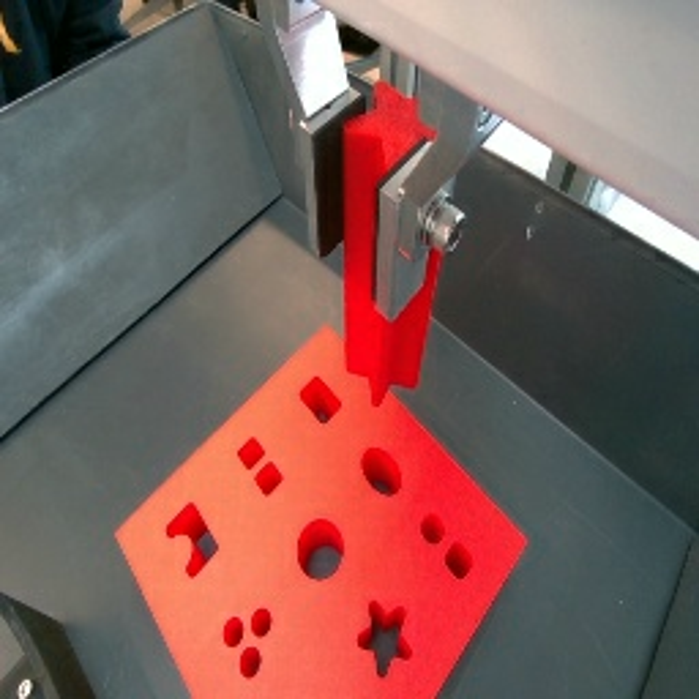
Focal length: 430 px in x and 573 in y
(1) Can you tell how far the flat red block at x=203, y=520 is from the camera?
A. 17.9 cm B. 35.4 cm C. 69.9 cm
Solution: B. 35.4 cm
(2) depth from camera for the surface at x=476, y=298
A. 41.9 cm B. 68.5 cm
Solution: A. 41.9 cm
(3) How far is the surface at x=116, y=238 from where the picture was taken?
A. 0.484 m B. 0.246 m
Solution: A. 0.484 m
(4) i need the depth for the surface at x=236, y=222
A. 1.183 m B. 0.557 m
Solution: B. 0.557 m
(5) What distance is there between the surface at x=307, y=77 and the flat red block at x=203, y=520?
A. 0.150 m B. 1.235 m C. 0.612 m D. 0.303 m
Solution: D. 0.303 m
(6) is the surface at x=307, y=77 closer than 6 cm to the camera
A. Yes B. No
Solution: B. No
